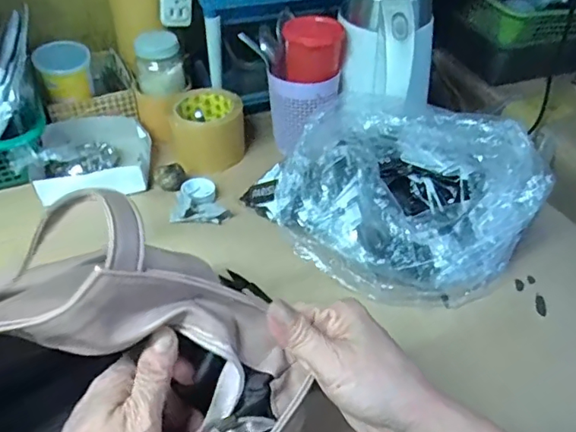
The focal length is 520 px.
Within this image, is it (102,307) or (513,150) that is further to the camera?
(513,150)

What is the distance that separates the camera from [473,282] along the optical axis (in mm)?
541

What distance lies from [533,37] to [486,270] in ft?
1.723

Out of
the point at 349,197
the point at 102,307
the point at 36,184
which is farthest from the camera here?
the point at 36,184

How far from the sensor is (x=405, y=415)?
29.5cm

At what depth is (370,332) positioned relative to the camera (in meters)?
0.314

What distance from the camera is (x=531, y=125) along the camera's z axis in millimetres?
903

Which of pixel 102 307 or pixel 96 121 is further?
pixel 96 121

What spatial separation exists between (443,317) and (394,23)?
338 millimetres

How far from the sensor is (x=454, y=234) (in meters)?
0.560

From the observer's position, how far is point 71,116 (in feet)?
2.447

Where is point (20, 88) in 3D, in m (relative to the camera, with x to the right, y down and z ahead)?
(-0.330, -0.158, 0.650)

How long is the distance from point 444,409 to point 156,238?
0.476 metres

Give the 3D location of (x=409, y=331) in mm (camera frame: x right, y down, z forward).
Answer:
(124, 118, 533)

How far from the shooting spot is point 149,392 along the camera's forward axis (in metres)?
0.287

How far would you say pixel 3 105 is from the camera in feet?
1.944

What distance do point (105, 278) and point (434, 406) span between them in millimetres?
196

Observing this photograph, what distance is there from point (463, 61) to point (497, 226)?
0.565 meters

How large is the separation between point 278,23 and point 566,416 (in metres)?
0.581

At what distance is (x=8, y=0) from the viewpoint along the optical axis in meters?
0.752

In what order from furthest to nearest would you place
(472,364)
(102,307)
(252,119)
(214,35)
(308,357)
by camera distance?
(252,119), (214,35), (472,364), (308,357), (102,307)

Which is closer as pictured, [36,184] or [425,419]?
[425,419]

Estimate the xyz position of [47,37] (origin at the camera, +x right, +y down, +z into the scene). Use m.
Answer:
(-0.367, -0.273, 0.802)
